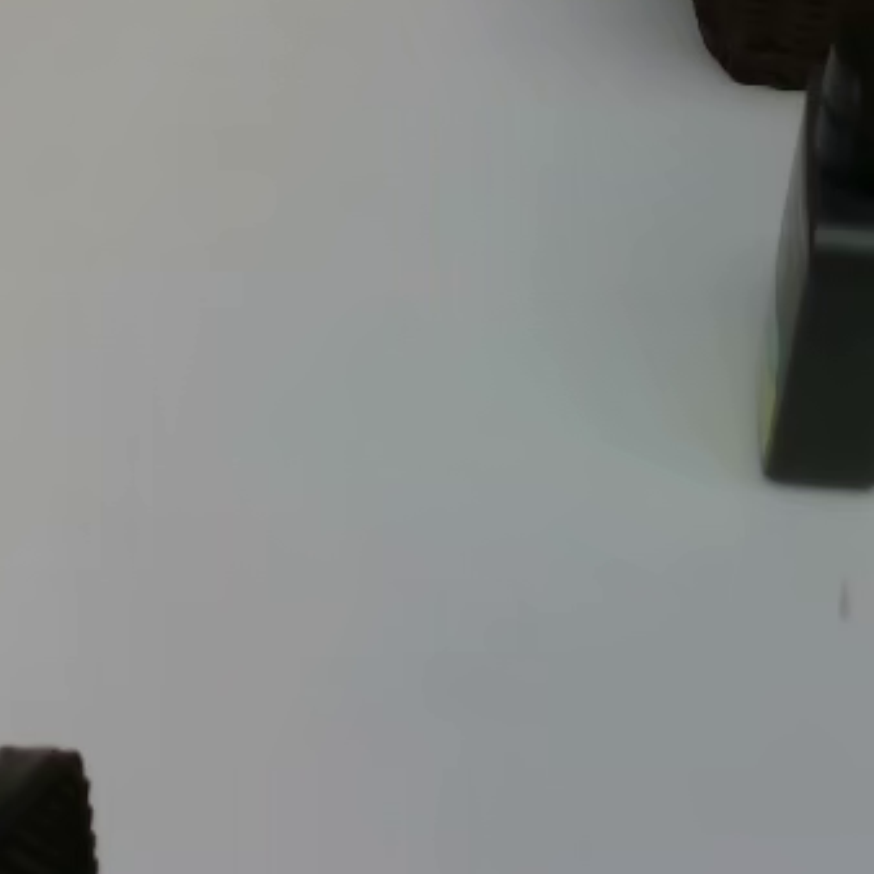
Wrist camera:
From the wrist camera view, how far is the dark green pump bottle located at <859, 306> from the fingertips? (Unit: millimeters) Roughly is fine. Say it as you would aloud.
two hundred fifty-one millimetres
